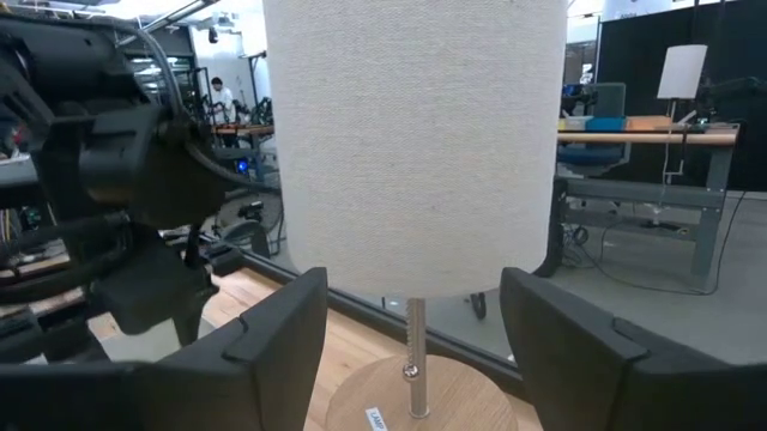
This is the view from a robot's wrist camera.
> Hey, is the lamp at [416, 82] within 200 millimetres of your fingertips right now? Write 1 for yes and 0 for no.
1
